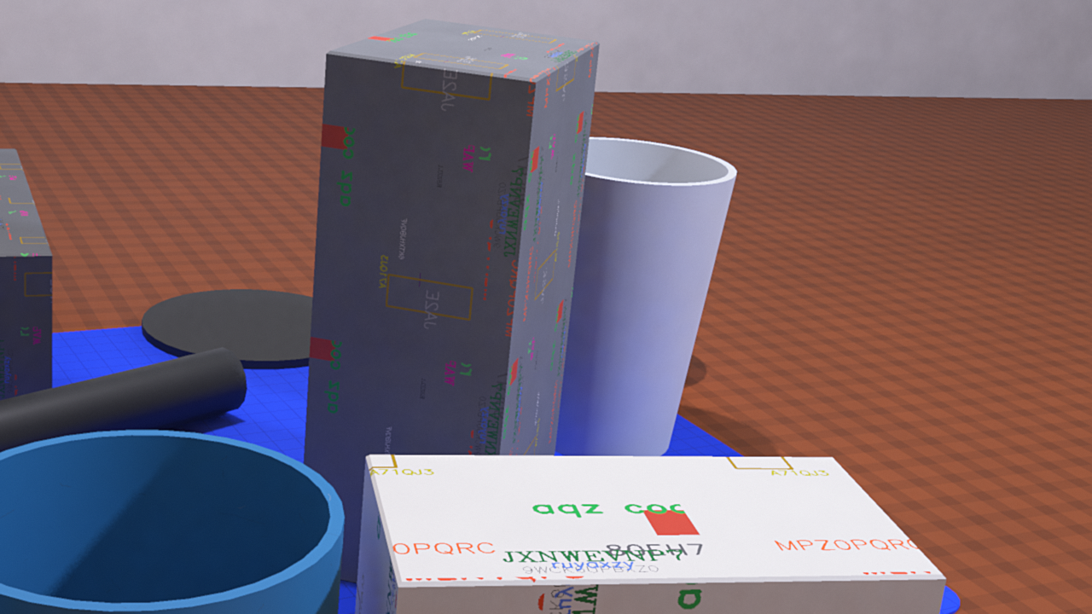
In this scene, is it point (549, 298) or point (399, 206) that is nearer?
point (399, 206)

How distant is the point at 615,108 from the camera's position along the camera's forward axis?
1.316 meters

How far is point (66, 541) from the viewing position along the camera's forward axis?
360mm

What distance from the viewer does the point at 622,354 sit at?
0.560 m

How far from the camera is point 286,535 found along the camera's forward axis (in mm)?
357

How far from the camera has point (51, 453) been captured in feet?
1.149

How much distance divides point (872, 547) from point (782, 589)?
3.0 cm

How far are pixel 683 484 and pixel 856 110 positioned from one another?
44.28 inches

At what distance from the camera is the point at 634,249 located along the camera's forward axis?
21.38 inches

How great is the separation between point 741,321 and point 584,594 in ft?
1.530

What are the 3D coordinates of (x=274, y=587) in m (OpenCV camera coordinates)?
(-0.053, 0.055, 0.298)

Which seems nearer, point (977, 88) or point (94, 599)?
point (94, 599)

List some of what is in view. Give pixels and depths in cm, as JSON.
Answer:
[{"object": "cup", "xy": [638, 292], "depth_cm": 55.0}]

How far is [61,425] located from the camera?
1.700ft

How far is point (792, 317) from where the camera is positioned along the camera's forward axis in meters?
0.784

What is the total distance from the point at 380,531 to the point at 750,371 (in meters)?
0.387

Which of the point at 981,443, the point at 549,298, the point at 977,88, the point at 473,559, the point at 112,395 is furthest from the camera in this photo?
the point at 977,88

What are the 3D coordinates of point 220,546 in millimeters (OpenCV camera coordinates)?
(-79, 58, 368)
